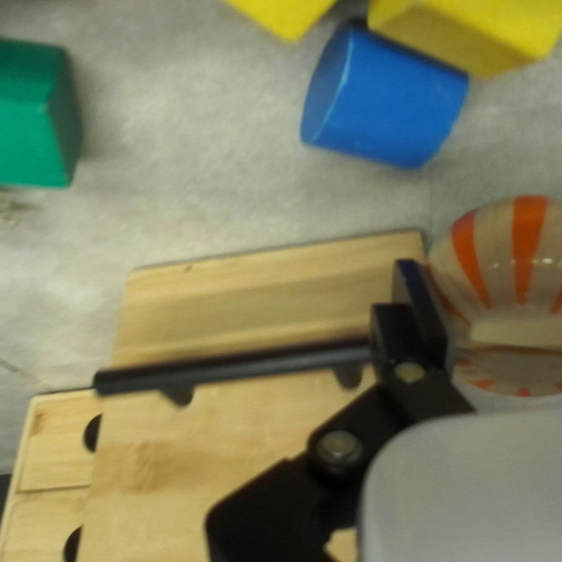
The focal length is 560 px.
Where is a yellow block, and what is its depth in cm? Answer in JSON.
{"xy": [489, 36], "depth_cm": 13.5}
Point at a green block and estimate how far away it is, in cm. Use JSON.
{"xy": [0, 104], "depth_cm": 16.2}
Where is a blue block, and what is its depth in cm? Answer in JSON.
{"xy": [385, 94], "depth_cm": 16.4}
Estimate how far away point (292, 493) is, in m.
0.097
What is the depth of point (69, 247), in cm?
28.2
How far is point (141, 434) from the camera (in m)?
0.243
